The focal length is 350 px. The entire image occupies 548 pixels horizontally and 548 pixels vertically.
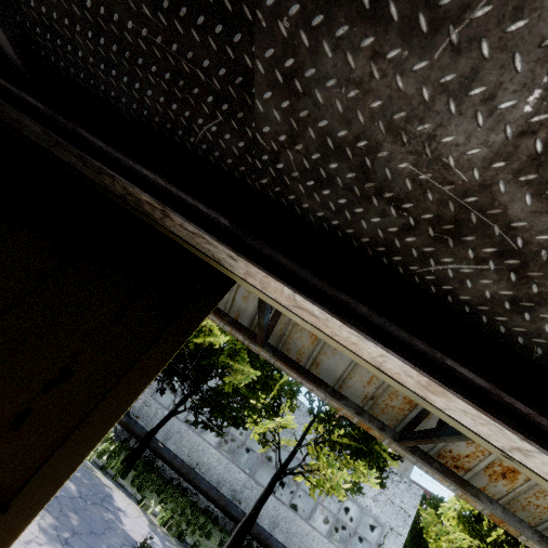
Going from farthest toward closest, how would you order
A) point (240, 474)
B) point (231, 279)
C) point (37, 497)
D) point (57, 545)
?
point (240, 474) → point (57, 545) → point (231, 279) → point (37, 497)

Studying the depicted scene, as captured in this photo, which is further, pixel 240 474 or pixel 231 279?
pixel 240 474

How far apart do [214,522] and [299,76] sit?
22.7m

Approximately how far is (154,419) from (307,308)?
23.7 m

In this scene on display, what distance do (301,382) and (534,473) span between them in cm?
203

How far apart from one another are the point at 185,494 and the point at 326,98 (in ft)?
73.4

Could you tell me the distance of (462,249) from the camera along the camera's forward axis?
1.02m

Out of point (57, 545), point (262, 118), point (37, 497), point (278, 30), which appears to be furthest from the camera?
point (57, 545)

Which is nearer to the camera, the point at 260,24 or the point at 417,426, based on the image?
the point at 260,24

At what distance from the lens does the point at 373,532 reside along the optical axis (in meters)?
24.0

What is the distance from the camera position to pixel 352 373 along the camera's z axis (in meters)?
3.05

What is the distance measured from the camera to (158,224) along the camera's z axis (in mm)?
2104

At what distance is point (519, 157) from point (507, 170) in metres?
0.04

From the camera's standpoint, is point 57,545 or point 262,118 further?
point 57,545

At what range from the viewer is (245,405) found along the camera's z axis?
16.2 metres

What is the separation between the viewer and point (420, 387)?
1.64 m

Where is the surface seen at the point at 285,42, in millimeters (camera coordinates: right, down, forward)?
(30, -593, 870)

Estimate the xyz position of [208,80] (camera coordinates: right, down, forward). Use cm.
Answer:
(-22, -64, 113)

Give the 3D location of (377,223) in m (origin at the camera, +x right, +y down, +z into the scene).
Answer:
(0.35, -0.17, 1.16)

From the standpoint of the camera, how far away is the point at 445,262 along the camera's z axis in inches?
43.4

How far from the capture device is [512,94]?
2.17ft

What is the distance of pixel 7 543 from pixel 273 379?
15.8 metres

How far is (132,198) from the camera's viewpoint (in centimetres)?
207
